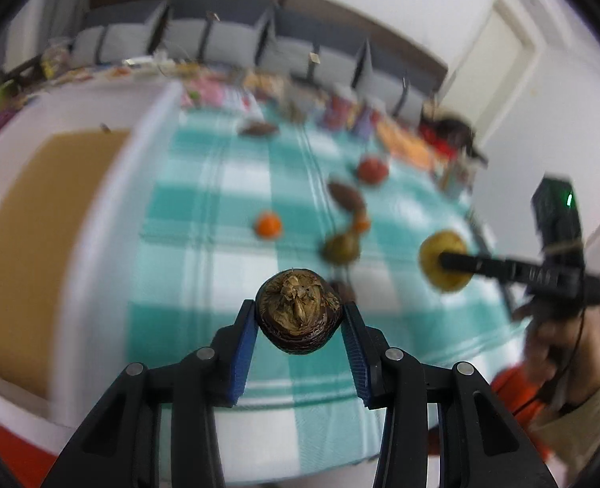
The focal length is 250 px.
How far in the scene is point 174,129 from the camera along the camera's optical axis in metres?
0.339

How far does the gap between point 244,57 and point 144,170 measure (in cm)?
118.9

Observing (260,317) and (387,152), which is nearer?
(260,317)

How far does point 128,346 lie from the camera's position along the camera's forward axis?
0.168m

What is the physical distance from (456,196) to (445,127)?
975 millimetres

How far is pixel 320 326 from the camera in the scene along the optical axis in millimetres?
98

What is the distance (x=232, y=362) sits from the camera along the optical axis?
7.0cm

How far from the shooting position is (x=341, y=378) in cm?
22.2

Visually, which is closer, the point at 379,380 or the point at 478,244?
the point at 379,380

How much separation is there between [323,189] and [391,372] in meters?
0.365

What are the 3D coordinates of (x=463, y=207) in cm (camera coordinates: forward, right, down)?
(63.6, 50.9, -11.4)

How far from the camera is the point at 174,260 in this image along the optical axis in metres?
0.239

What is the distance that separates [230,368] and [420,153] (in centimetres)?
81.0

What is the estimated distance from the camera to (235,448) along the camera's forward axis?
0.149 m

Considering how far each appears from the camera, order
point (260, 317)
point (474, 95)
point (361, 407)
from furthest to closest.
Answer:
point (474, 95), point (361, 407), point (260, 317)

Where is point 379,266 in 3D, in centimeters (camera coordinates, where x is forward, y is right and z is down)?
(34.2, 11.5, 3.3)

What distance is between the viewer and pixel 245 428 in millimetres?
164

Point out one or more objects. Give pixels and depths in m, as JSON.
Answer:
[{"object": "dark mangosteen", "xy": [298, 312], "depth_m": 0.096}]
